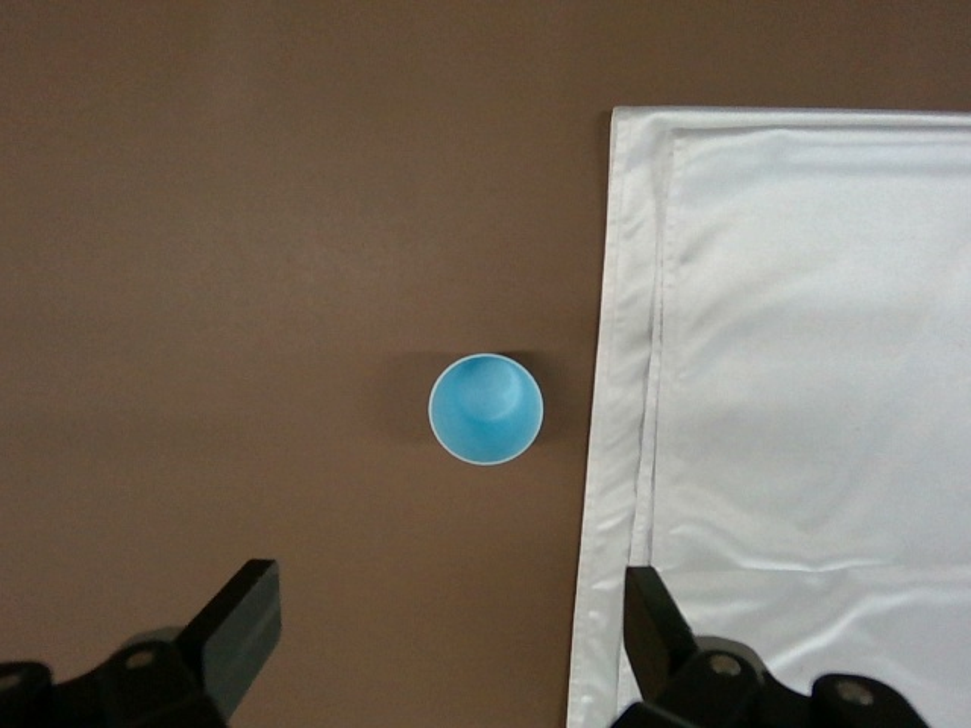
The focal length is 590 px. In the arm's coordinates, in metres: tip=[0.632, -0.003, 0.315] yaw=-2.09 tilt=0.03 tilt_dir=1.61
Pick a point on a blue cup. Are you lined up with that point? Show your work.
Blue cup: at (487, 401)
Spot straight below the gripper: (488, 406)
Gap right in the picture ≈ 0.000 m
Gap up in the picture ≈ 0.004 m
Picture right, in the arm's axes = (cos(yaw), sin(yaw)) = (cos(-2.09), sin(-2.09)) = (-0.496, -0.868)
Picture up, in the arm's axes = (-sin(yaw), cos(yaw)) = (0.868, -0.496)
Move = gap right × picture right + gap up × picture up = 0.000 × (-0.496, -0.868) + 0.004 × (0.868, -0.496) = (0.003, -0.002) m
Goal = tip + move = (0.632, -0.003) + (0.003, -0.002) = (0.635, -0.005) m
Length of the move = √(0.003² + (-0.002)²) = 0.004 m
Lined up (within 0.02 m)? 0.004 < 0.02, so yes
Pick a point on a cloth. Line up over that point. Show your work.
Cloth: at (780, 428)
Spot straight below the gripper: (488, 406)
Gap right in the picture ≈ 0.238 m
Gap up in the picture ≈ -0.023 m
Picture right, in the arm's axes = (cos(yaw), sin(yaw)) = (cos(-2.09), sin(-2.09)) = (-0.496, -0.868)
Picture up, in the arm's axes = (-sin(yaw), cos(yaw)) = (0.868, -0.496)
Move = gap right × picture right + gap up × picture up = 0.238 × (-0.496, -0.868) + (-0.023) × (0.868, -0.496) = (-0.138, -0.195) m
Goal = tip + move = (0.632, -0.003) + (-0.138, -0.195) = (0.494, -0.198) m
Length of the move = √((-0.138)² + (-0.195)²) = 0.239 m
Lined up to begin with (within 0.02 m)? 0.239 ≥ 0.02, so no
